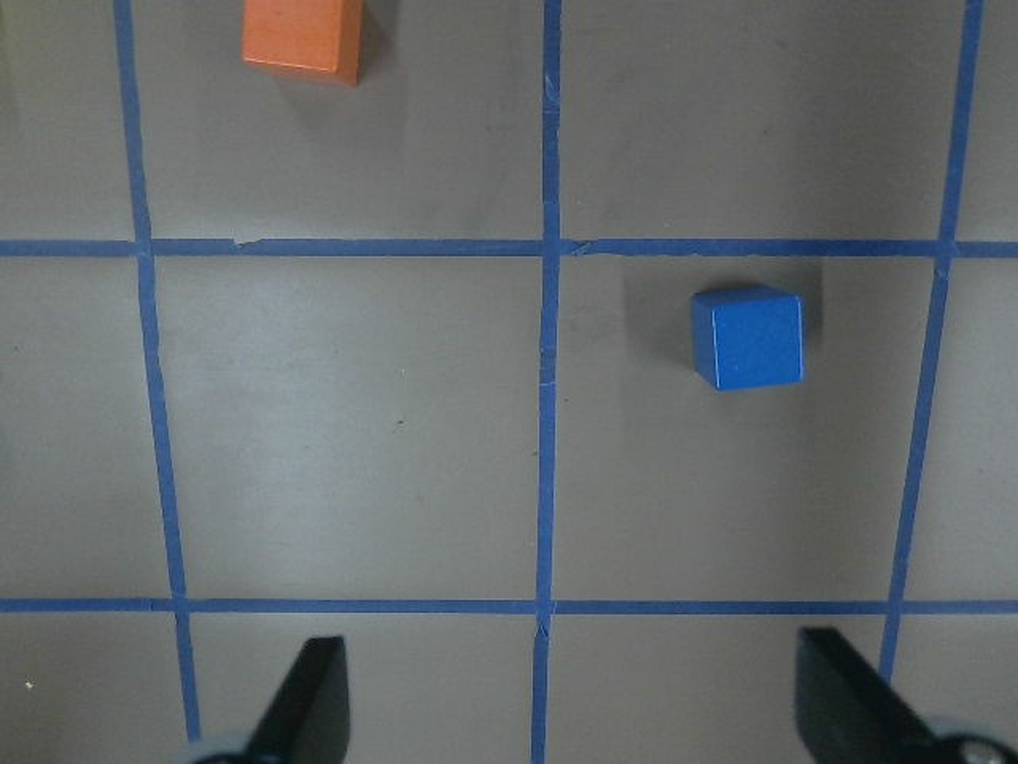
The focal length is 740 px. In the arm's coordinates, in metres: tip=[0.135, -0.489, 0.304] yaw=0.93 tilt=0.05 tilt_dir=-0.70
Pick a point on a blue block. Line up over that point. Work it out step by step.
Blue block: at (748, 330)
Where the gripper would land: (533, 392)
Error right in the picture ≈ 0.118 m
Error up in the picture ≈ 0.042 m
Picture right, in the arm's axes = (cos(yaw), sin(yaw)) = (cos(0.93), sin(0.93)) = (0.598, 0.802)
Picture up, in the arm's axes = (-sin(yaw), cos(yaw)) = (-0.802, 0.598)
Move = error right * picture right + error up * picture up = 0.118 * (0.598, 0.802) + 0.042 * (-0.802, 0.598) = (0.037, 0.120) m
Goal = tip + move = (0.135, -0.489) + (0.037, 0.120) = (0.172, -0.369) m
Distance to move = sqrt(0.037^2 + 0.120^2) = 0.126 m
Lined up to begin with (within 0.02 m)? 0.126 >= 0.02, so no
